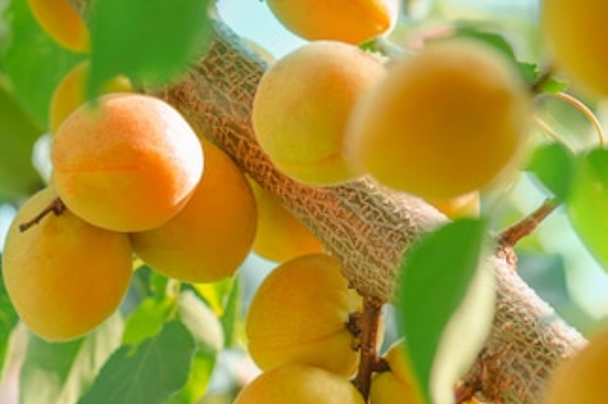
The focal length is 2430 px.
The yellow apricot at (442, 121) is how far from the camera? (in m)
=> 0.592 m
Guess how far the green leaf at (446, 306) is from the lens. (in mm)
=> 603 mm
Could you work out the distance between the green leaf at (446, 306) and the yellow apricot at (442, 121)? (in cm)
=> 4.7 cm
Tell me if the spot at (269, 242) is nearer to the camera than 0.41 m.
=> nope
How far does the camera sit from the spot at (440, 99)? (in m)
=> 0.591 m
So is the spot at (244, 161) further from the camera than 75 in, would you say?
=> nope
